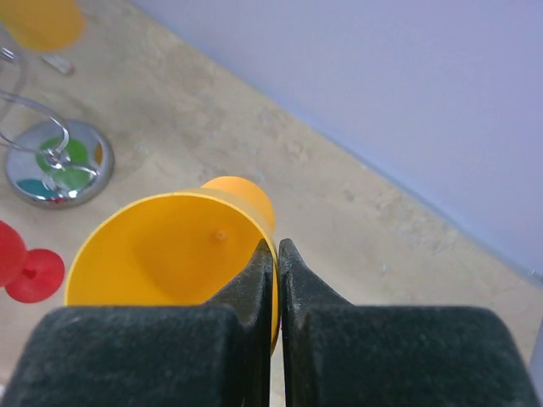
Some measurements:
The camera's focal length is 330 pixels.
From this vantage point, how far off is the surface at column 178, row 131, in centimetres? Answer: 57.4 centimetres or so.
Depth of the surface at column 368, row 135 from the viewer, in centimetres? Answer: It's about 58.4 centimetres away.
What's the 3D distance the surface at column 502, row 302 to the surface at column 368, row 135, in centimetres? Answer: roughly 37.6 centimetres
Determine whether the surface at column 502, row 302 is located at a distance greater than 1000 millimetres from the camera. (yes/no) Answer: No
